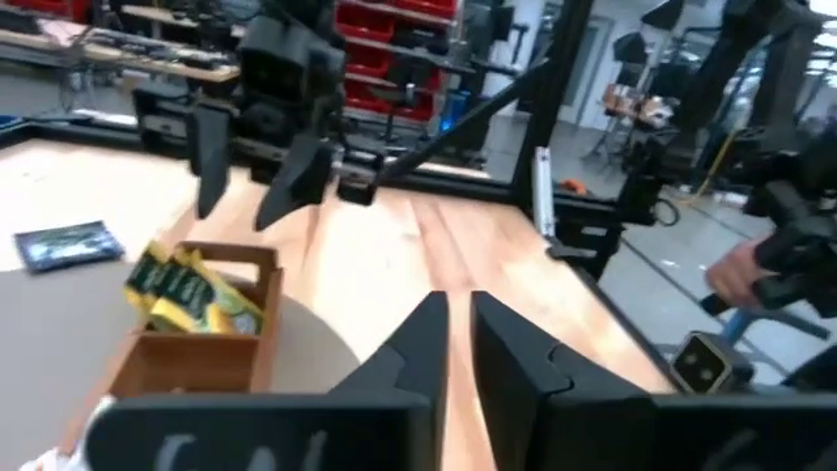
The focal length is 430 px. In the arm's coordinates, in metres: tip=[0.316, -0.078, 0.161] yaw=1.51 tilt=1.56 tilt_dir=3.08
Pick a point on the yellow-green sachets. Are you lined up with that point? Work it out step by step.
Yellow-green sachets: pixel (183, 295)
Where the gripper would land if lowered vertically: below the image
Gap right in the image ≈ -0.140 m
Gap up in the image ≈ 0.135 m
Image right, in the arm's axes = (cos(yaw), sin(yaw)) = (cos(1.51), sin(1.51)) = (0.061, 0.998)
Image up, in the arm's axes = (-sin(yaw), cos(yaw)) = (-0.998, 0.061)
Move = gap right * image right + gap up * image up = -0.140 * (0.061, 0.998) + 0.135 * (-0.998, 0.061) = (-0.143, -0.131) m
New position = tip + move = (0.316, -0.078) + (-0.143, -0.131) = (0.173, -0.209) m
Distance to move = sqrt((-0.143)^2 + (-0.131)^2) = 0.194 m
Lined up (within 0.02 m)? 0.194 >= 0.02, so no
